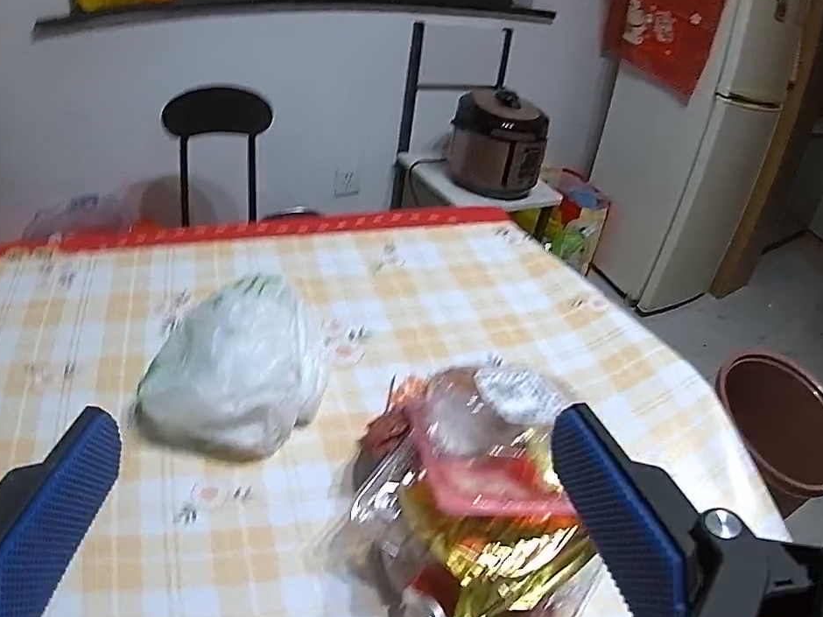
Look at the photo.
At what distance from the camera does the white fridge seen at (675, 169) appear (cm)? 152.6 centimeters.
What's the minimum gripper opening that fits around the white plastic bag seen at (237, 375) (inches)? 6.9 inches.
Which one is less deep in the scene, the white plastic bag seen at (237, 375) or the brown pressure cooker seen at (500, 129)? The white plastic bag.
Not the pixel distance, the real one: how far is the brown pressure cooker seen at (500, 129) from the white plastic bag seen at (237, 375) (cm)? 116.0 centimeters.
